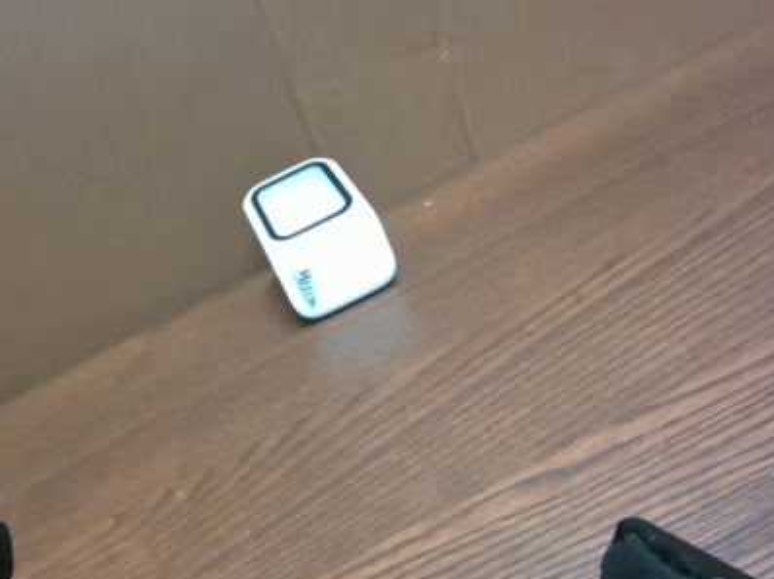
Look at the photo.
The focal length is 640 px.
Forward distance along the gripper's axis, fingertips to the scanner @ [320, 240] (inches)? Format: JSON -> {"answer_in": 15.4}
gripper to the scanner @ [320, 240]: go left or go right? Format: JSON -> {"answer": "right"}
